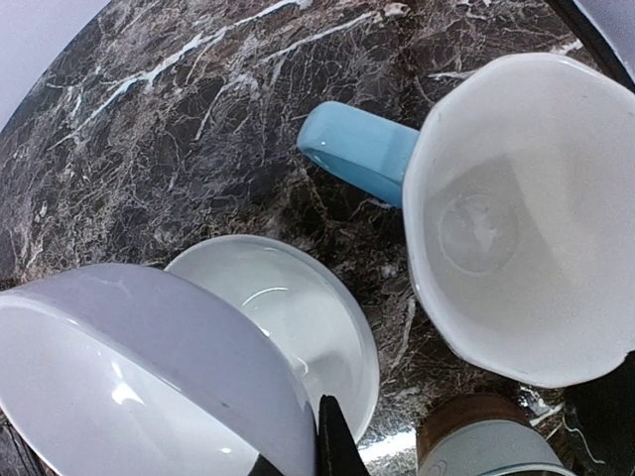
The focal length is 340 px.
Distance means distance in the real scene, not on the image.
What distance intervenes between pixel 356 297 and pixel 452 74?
14.2cm

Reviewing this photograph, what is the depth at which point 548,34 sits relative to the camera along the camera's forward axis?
155 mm

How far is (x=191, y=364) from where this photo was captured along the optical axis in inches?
2.15

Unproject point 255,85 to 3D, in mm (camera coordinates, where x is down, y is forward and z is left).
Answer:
(-100, 205, 34)

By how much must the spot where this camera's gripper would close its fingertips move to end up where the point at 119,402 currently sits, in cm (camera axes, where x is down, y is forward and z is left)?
(1.4, 1.8, 7.7)

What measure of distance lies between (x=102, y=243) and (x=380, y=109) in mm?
225

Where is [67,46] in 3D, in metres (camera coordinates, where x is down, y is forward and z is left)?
(-0.214, 0.269, 0.267)

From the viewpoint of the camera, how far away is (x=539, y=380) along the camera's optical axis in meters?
0.06

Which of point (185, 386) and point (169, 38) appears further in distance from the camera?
point (169, 38)

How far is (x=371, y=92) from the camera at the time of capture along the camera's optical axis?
18.5 cm

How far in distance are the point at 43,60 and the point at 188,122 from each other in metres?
0.27

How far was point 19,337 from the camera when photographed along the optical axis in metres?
0.08

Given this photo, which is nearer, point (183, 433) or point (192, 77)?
point (183, 433)

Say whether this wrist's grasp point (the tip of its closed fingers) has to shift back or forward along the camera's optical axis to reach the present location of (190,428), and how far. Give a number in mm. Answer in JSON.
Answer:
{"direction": "forward", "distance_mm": 23}

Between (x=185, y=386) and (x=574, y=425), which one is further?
(x=574, y=425)

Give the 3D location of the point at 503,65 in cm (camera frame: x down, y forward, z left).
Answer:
(-4.3, 6.8, -4.8)

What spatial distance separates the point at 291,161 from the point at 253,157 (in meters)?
0.03

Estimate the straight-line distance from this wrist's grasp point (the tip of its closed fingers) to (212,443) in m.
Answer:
0.05

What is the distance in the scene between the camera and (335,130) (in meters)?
0.09

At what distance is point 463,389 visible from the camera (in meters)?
0.17

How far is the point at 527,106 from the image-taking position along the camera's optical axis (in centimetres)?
7.8

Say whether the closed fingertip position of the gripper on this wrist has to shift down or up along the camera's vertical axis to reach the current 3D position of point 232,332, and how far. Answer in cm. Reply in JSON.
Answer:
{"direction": "up", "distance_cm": 3.3}

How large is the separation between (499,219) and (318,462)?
144 mm

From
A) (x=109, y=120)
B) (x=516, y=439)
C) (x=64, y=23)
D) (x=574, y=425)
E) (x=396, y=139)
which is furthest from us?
(x=64, y=23)

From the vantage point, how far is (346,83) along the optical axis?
0.621ft

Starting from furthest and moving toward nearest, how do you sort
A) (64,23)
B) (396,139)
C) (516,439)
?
(64,23), (516,439), (396,139)

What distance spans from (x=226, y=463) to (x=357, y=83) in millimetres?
206
